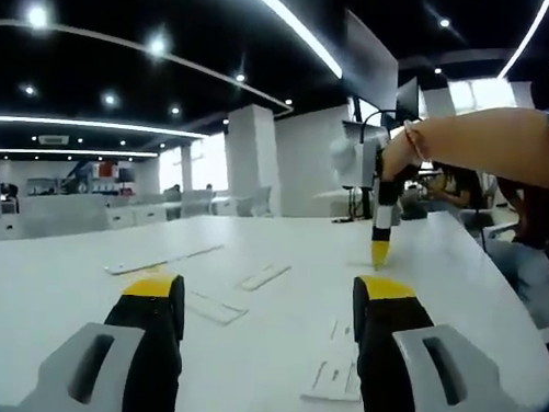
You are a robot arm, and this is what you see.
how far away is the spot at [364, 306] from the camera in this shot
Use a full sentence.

From the look of it, the spot at [364, 306] is 0.3 feet from the camera.

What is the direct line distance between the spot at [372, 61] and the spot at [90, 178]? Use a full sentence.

The distance from the spot at [372, 61] to the spot at [90, 178] is 21.6 feet.

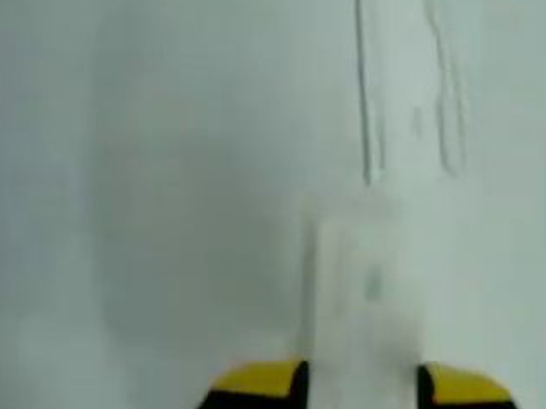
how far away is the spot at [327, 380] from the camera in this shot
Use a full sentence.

From the look of it, the spot at [327, 380] is 0.4 feet from the camera.

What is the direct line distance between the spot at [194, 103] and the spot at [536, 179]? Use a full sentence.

The distance from the spot at [194, 103] to the spot at [536, 179] is 0.5 feet.

